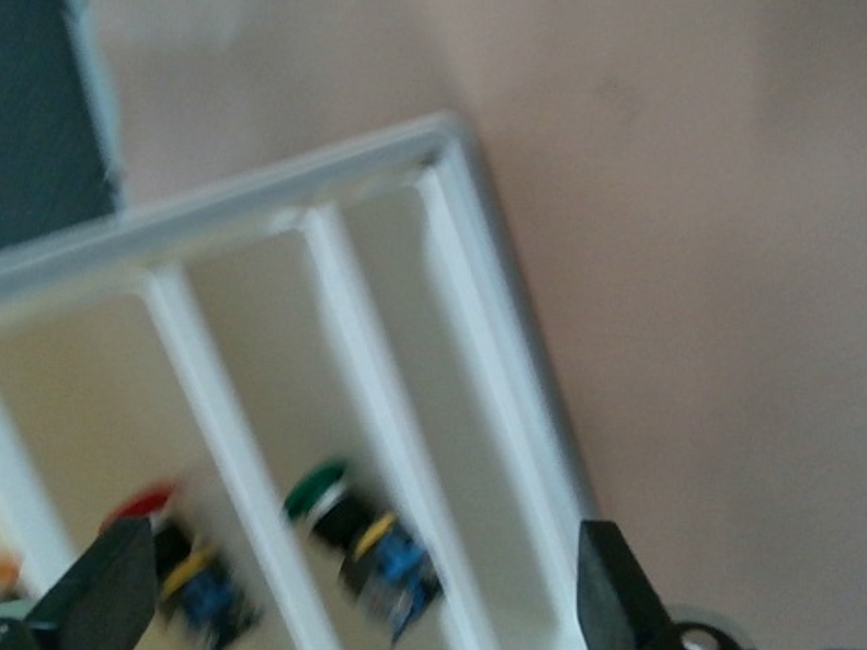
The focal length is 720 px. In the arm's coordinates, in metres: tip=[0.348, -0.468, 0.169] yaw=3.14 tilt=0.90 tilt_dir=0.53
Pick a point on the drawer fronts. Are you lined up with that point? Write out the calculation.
Drawer fronts: at (371, 354)
Going straight down, the gripper lands at: (726, 298)
Error right in the picture ≈ -0.101 m
Error up in the picture ≈ -0.031 m
Picture right, in the arm's axes = (cos(yaw), sin(yaw)) = (cos(3.14), sin(3.14)) = (-1.000, 0.002)
Picture up, in the arm's axes = (-sin(yaw), cos(yaw)) = (-0.002, -1.000)
Move = error right × picture right + error up × picture up = -0.101 × (-1.000, 0.002) + (-0.031) × (-0.002, -1.000) = (0.101, 0.031) m
New position = tip + move = (0.348, -0.468) + (0.101, 0.031) = (0.449, -0.437) m
Distance to move = √(0.101² + 0.031²) = 0.106 m
Lined up (within 0.02 m)? 0.106 ≥ 0.02, so no
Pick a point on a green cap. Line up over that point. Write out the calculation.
Green cap: at (317, 487)
Going straight down, the gripper lands at: (726, 298)
Error right in the picture ≈ -0.121 m
Error up in the picture ≈ -0.103 m
Picture right, in the arm's axes = (cos(yaw), sin(yaw)) = (cos(3.14), sin(3.14)) = (-1.000, 0.002)
Picture up, in the arm's axes = (-sin(yaw), cos(yaw)) = (-0.002, -1.000)
Move = error right × picture right + error up × picture up = -0.121 × (-1.000, 0.002) + (-0.103) × (-0.002, -1.000) = (0.121, 0.103) m
New position = tip + move = (0.348, -0.468) + (0.121, 0.103) = (0.469, -0.365) m
Distance to move = √(0.121² + 0.103²) = 0.159 m
Lined up to begin with (within 0.02 m)? 0.159 ≥ 0.02, so no
